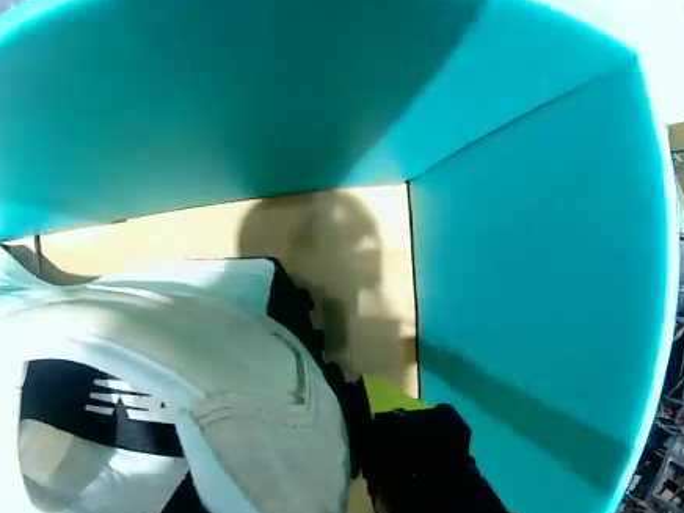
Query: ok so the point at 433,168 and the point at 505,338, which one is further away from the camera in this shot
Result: point at 433,168
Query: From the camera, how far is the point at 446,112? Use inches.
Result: 3.0
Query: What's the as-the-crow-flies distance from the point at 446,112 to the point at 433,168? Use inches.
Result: 2.3
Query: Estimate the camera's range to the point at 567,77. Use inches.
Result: 2.0
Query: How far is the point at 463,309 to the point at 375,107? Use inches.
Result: 3.4
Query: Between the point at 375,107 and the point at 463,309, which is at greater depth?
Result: point at 463,309
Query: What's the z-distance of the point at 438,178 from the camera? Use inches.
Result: 5.1
